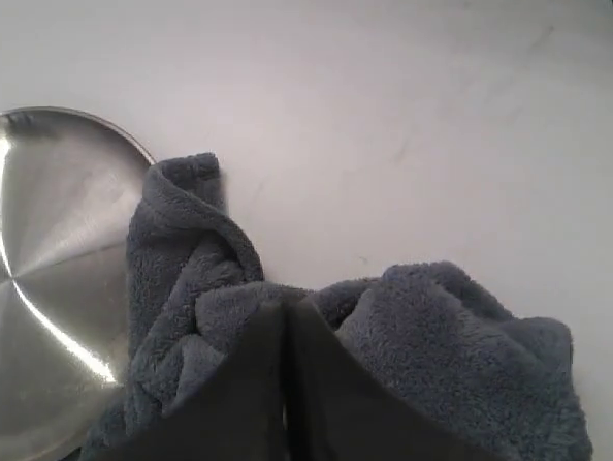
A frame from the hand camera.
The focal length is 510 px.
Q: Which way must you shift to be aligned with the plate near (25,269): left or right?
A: Going by the photo, left.
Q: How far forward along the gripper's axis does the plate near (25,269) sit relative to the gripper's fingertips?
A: Still 23 cm.
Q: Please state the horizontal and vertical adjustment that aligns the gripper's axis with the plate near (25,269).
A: The gripper should go 18 cm left and 8 cm down.
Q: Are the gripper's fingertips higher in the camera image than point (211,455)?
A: Yes.
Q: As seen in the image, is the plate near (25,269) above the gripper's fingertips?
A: Yes.
